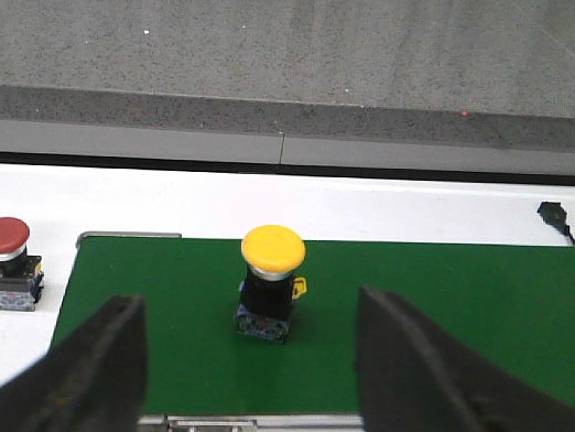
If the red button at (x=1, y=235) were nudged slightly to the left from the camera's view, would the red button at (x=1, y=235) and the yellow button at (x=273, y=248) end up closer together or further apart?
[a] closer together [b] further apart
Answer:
[b] further apart
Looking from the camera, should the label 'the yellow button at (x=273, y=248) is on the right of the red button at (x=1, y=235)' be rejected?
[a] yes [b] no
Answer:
[b] no
